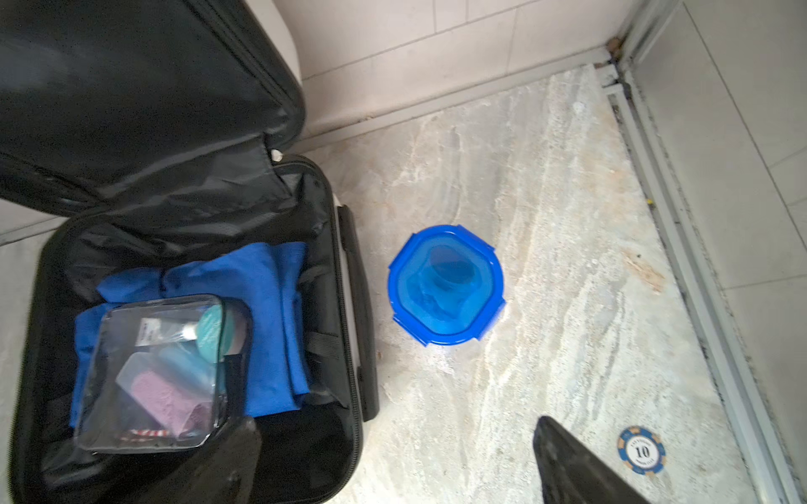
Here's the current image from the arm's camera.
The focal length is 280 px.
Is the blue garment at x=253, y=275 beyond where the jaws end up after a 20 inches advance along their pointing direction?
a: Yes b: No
b
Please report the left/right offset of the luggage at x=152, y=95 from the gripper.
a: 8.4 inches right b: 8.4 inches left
b
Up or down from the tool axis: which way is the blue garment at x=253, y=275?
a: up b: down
b
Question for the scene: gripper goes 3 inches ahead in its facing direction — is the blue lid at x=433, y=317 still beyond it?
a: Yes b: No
a
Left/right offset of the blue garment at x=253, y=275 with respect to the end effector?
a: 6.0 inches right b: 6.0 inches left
b
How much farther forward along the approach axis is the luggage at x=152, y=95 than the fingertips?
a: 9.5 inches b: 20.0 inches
a
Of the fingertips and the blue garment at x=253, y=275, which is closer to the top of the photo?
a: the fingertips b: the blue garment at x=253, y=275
b
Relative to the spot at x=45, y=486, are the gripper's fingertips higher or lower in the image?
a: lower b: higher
b
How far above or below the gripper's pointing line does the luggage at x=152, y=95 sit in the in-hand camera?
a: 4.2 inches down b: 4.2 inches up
b
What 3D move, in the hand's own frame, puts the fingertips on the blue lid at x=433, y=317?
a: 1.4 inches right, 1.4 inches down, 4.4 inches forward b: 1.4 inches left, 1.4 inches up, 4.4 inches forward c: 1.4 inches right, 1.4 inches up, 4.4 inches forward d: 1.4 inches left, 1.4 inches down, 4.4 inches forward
a
